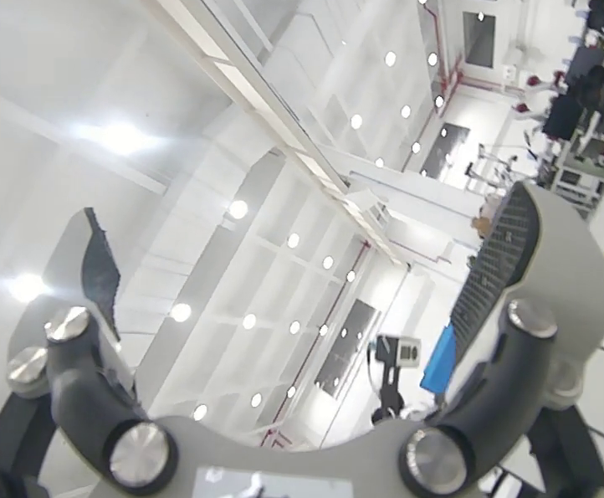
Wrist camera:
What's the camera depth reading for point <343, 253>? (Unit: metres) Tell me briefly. I'd say 8.41 m.
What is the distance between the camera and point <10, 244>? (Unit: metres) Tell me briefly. I'd estimate 3.80 m.
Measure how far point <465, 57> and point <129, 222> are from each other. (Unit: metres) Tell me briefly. 7.51 m or so.
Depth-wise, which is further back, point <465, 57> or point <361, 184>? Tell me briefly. Point <465, 57>, it's more distant.
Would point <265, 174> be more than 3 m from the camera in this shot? Yes.
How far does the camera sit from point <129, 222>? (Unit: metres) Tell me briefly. Depth: 4.67 m.
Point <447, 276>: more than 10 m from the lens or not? No.
